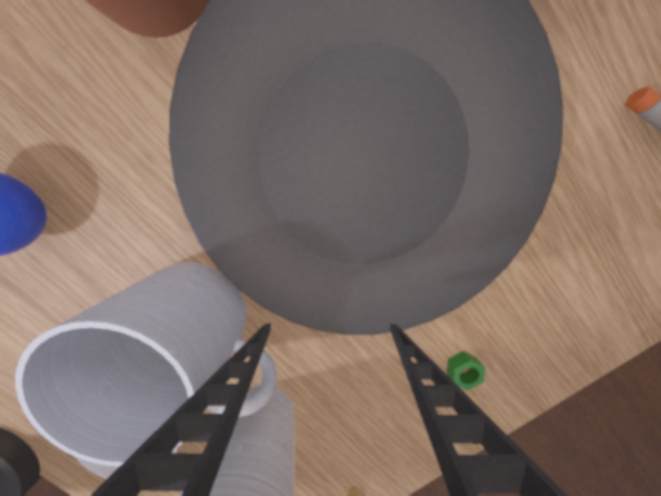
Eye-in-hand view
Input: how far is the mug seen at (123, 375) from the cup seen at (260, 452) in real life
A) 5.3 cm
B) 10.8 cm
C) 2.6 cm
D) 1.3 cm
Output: B
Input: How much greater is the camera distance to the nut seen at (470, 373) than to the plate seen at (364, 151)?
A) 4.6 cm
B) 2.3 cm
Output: A
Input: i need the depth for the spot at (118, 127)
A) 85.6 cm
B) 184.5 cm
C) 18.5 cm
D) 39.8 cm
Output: C
